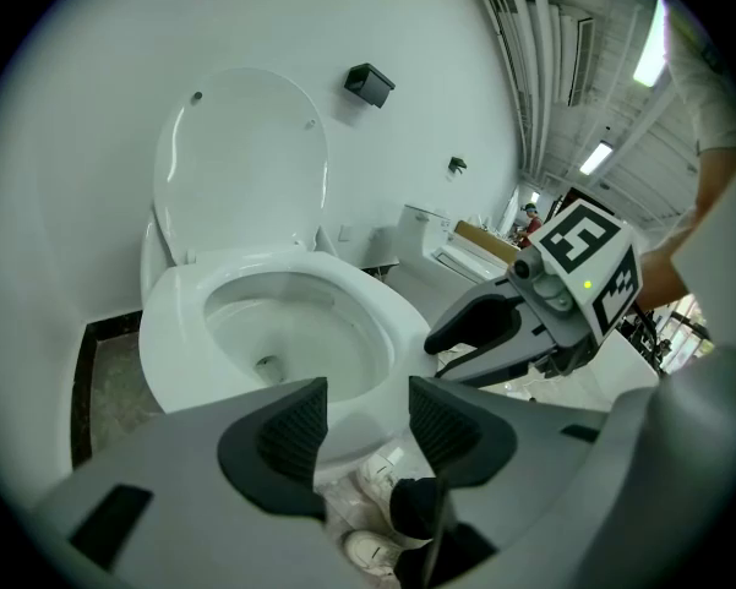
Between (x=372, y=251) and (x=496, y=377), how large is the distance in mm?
1259

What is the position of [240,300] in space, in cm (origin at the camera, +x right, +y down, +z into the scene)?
(-28.4, 1.5, 36.7)

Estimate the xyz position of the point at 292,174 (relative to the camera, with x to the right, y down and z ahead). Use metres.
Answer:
(-0.179, -0.282, 0.371)

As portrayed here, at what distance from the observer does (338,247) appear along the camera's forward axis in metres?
1.073

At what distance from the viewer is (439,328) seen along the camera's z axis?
0.184 metres

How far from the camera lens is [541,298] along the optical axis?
0.125 m

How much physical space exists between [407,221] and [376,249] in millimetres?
364

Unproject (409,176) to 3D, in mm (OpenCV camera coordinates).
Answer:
(284, -802, 1113)

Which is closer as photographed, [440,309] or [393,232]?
[440,309]

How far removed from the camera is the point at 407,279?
1208 mm

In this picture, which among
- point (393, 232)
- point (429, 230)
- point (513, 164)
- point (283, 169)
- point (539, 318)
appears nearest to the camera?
point (539, 318)

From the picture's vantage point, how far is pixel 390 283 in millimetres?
1337

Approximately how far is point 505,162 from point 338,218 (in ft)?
11.243

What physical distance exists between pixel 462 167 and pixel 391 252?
105.0 centimetres

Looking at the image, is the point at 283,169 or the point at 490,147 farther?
the point at 490,147

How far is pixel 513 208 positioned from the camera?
184.32 inches

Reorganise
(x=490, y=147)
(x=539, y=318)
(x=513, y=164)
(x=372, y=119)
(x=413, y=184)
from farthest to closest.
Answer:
(x=513, y=164) → (x=490, y=147) → (x=413, y=184) → (x=372, y=119) → (x=539, y=318)

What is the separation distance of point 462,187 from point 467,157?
351 millimetres

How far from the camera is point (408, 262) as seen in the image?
3.643 feet

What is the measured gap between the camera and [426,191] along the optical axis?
4.410 ft

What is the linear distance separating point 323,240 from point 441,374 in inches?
17.50

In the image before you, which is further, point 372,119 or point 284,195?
point 372,119

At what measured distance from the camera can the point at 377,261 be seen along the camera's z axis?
144.0 centimetres
